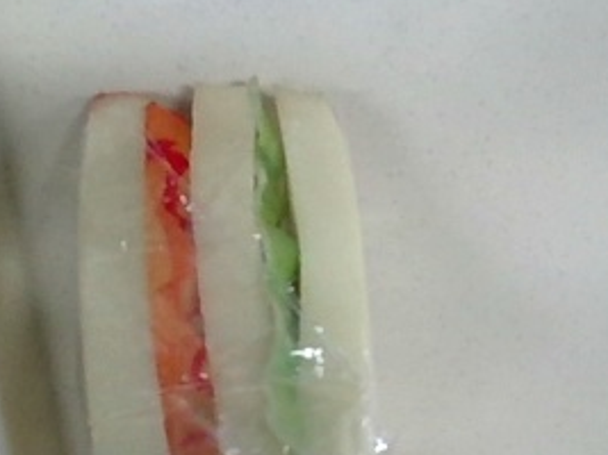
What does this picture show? It shows a layered sandwich with pale bread and orange-red and green fillings, in shiny clear wrapping on a light speckled surface.
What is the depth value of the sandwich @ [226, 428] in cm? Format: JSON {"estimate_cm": 12.8}
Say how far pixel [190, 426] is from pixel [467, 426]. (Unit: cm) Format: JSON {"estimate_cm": 9.8}
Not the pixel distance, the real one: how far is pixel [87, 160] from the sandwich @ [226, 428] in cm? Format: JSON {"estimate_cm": 5.8}
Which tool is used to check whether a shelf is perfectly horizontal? A spirit level
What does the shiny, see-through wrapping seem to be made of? It seems to be made of clear plastic film.
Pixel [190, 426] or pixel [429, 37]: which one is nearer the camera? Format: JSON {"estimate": "pixel [190, 426]"}
